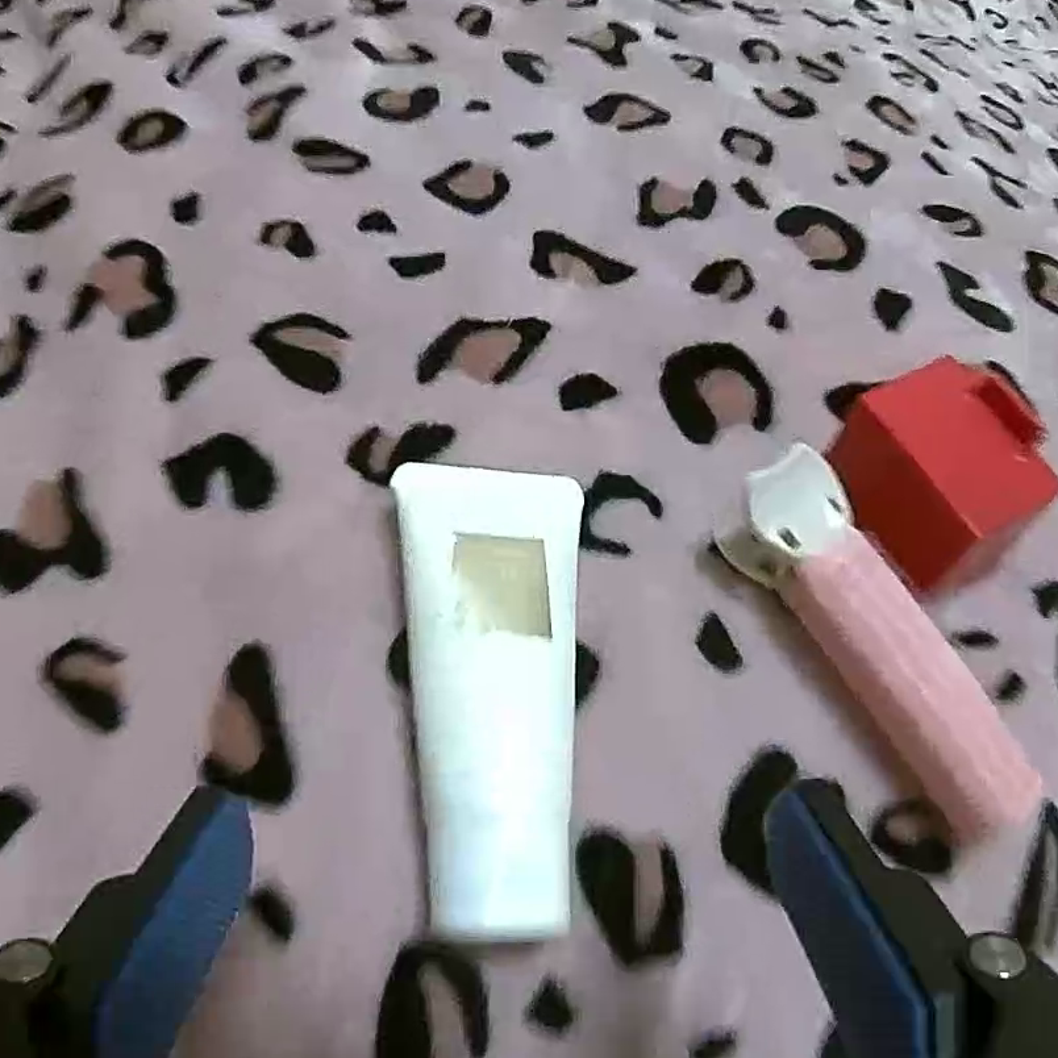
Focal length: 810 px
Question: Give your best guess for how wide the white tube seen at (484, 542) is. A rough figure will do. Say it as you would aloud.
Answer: three centimetres

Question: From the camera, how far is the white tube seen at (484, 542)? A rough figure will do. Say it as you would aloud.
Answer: eighteen centimetres

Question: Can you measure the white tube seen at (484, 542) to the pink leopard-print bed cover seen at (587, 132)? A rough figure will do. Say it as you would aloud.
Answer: nineteen centimetres

